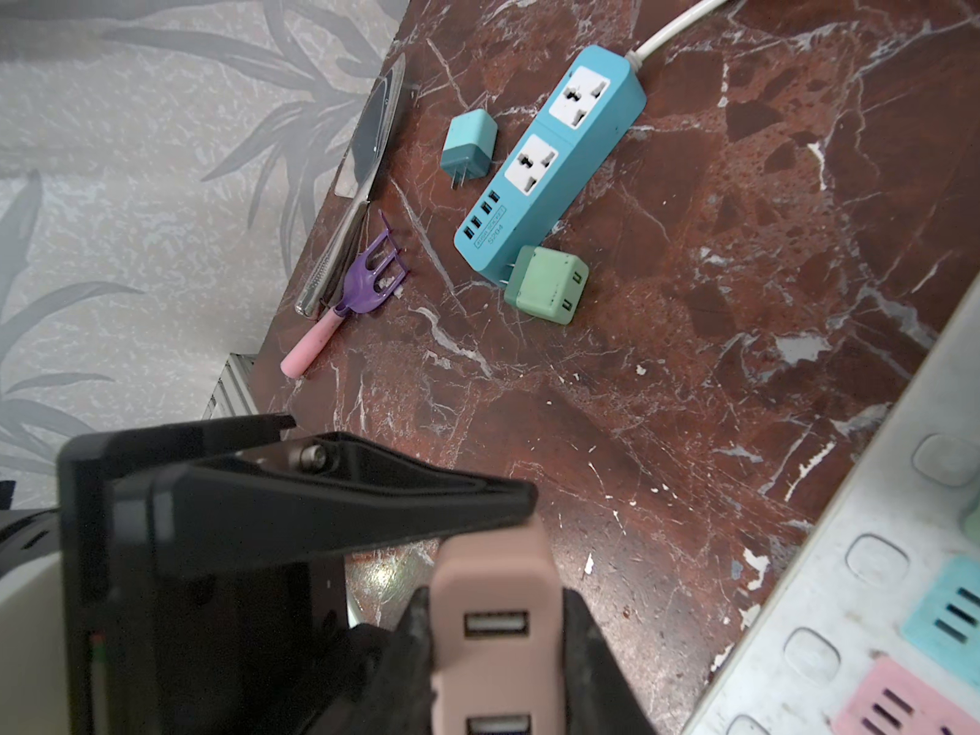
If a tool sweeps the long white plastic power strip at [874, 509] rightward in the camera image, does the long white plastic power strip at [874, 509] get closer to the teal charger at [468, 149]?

no

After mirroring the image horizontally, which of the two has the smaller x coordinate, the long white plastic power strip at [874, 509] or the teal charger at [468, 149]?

the long white plastic power strip

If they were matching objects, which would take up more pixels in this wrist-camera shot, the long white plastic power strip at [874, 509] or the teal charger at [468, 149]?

the long white plastic power strip

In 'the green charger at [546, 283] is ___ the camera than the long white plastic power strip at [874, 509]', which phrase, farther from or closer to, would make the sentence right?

farther from

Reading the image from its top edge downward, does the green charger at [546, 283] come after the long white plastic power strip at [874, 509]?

no

